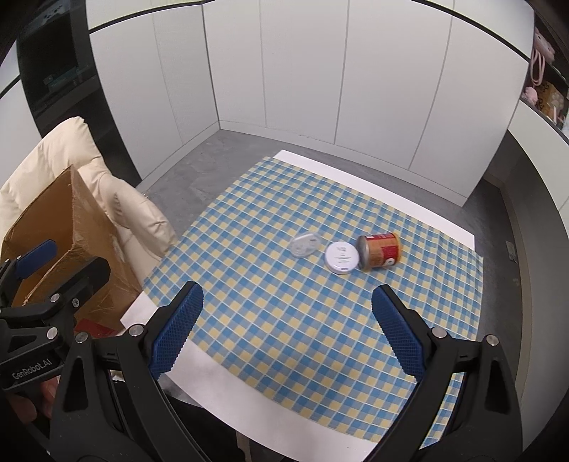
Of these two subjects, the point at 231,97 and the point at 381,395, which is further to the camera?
the point at 231,97

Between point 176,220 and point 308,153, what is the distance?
87.3 centimetres

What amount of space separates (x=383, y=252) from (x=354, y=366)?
0.588 feet

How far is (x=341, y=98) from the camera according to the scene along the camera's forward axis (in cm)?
100.1

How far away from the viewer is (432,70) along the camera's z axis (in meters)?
0.638

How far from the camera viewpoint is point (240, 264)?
14.14 inches

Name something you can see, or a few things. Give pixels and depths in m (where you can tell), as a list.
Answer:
- white lid (342, 257): 0.348 m
- can (379, 251): 0.314 m
- checked cloth (284, 319): 0.303 m
- clear lid (304, 243)

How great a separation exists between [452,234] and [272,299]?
1.358 ft

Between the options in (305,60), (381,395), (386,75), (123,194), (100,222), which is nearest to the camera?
(381,395)

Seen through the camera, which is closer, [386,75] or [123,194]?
[123,194]

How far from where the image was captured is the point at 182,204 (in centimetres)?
108.5

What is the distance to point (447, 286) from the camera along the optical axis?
0.318 meters

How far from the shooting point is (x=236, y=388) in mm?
237

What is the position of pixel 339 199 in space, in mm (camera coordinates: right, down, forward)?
(112, -51, 448)

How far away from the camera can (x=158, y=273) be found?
1.127 ft

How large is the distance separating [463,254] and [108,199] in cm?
83.0

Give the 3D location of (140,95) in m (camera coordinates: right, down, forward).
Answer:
(-0.780, -0.689, 0.828)

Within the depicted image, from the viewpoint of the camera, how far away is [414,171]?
1092 millimetres
